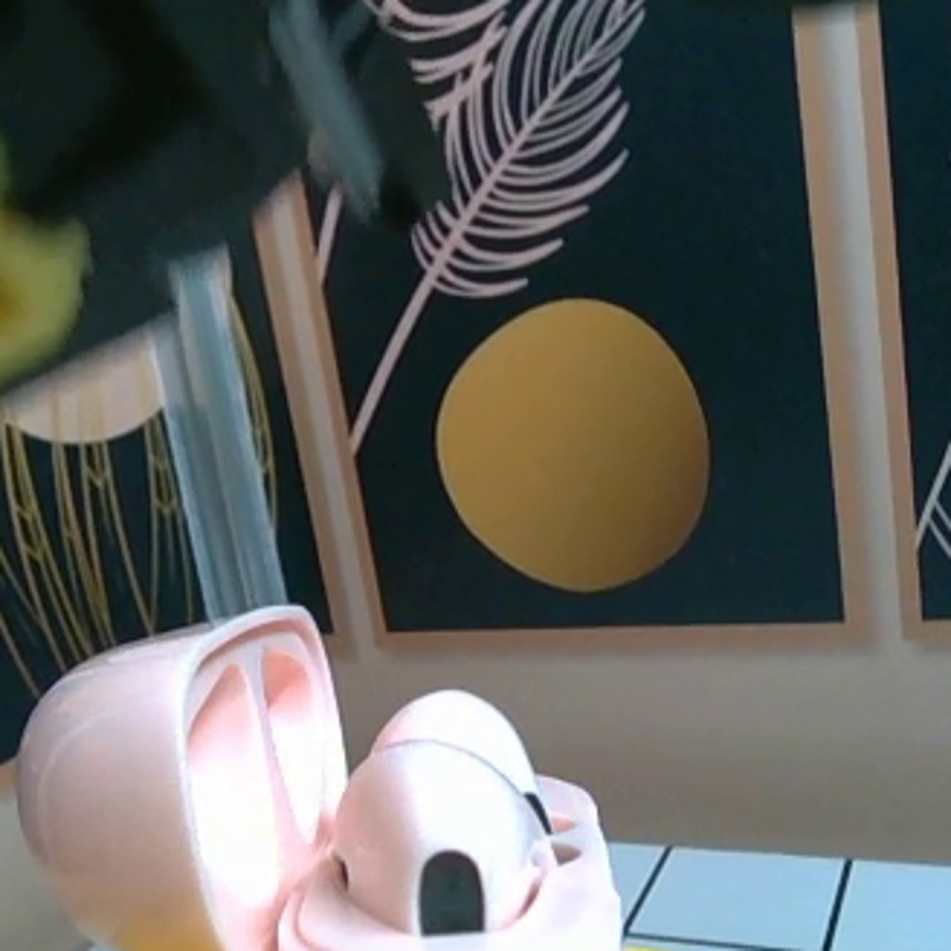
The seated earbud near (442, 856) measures 13 mm across.
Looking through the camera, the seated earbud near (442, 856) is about 66 mm away.
